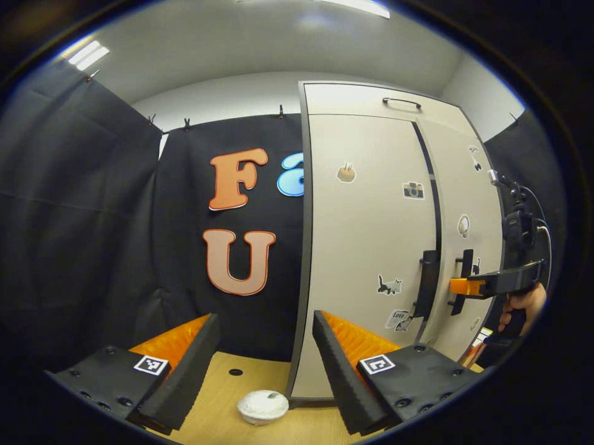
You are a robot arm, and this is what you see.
What's the depth of pixel (118, 156) in this frame? Use cm. Answer: I'd estimate 54 centimeters.
How far into the scene is pixel (382, 197), counting from the camera? Use cm. Answer: 35 centimeters or so.
Can you tell how far pixel (316, 297) is from the camera? Use cm. Answer: I'd say 34 centimeters.
Now find how far pixel (118, 156) is from pixel (147, 95). Use cm. Answer: They're about 223 centimeters apart.
Any idea how far pixel (316, 297) is from pixel (270, 245)? Use cm. Answer: The distance is about 47 centimeters.
What's the camera's distance to pixel (162, 318)? Use cm. Answer: Around 64 centimeters.
At what distance from the camera does pixel (147, 95) appear? Use cm. Answer: 152 centimeters.
So how far away from us is pixel (127, 306) in this picture? Use cm. Answer: Pixel (127, 306) sits about 50 centimeters away.
